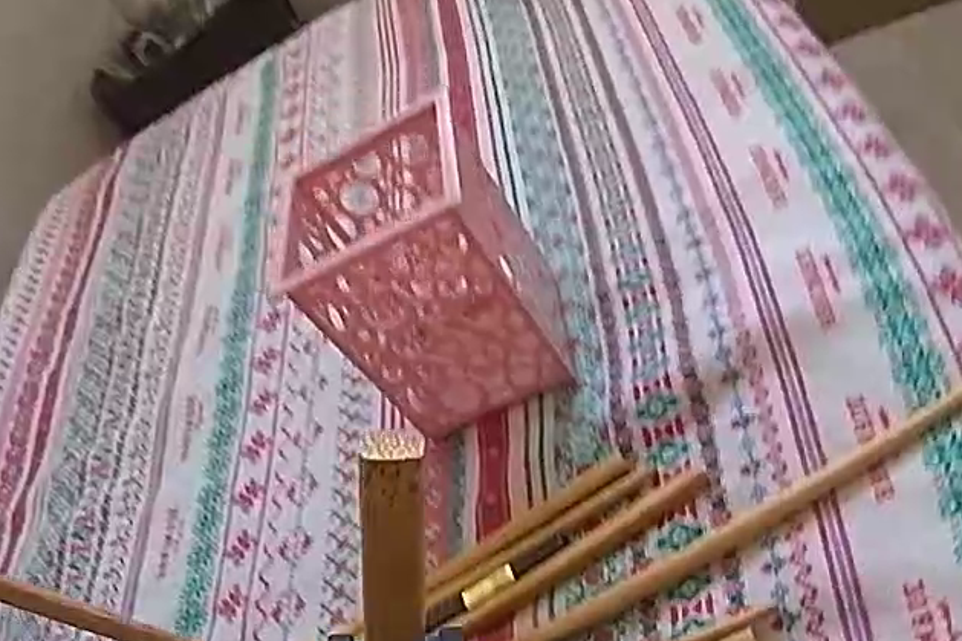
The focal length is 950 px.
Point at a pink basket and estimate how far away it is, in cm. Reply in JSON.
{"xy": [409, 256], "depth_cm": 32.4}
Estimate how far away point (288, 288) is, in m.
0.333
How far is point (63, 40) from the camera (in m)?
1.072
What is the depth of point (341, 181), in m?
0.370
